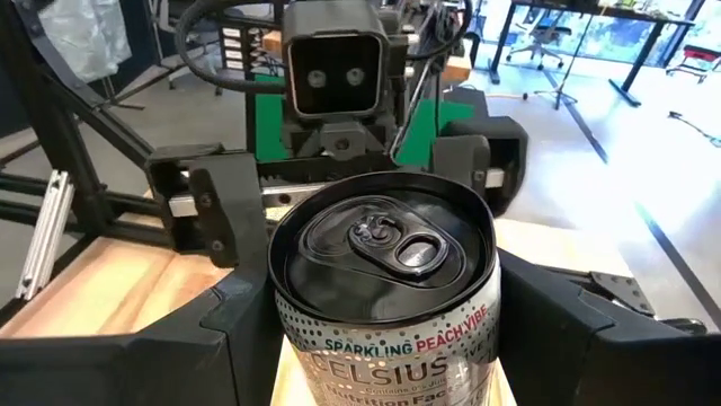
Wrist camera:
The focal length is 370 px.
Camera-to-pixel (107, 45) range (inches)?
Answer: 96.0 in from the camera.
Can you see whether pixel (264, 34) or pixel (388, 53) is farther from the camera?
Answer: The farther one is pixel (264, 34).
Of the two, pixel (344, 288) and pixel (434, 169), which is closest to the camera?
Answer: It's pixel (344, 288).
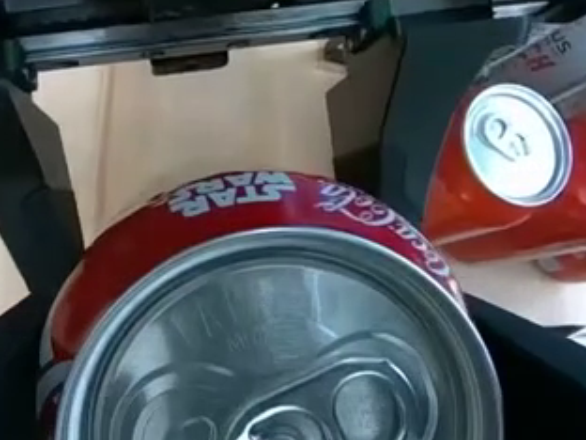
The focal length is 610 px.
Camera-to-pixel (124, 0) range (inches)?
Answer: 4.9 in from the camera.
Can you see whether pixel (51, 425) or pixel (436, 36) is farther from the camera?
Answer: The farther one is pixel (436, 36).
Of the two, pixel (81, 34) and pixel (42, 427), which is closest to the camera?
Answer: It's pixel (42, 427).
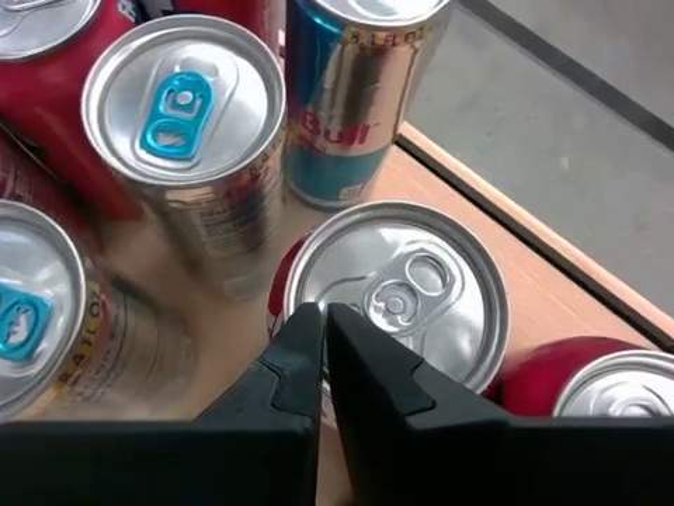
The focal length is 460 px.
Camera-to-pixel (666, 124) range (inches)?
Answer: 57.1 in from the camera.
Can you see whether pixel (496, 26) or pixel (68, 31) is farther from the camera?
Answer: The farther one is pixel (496, 26).
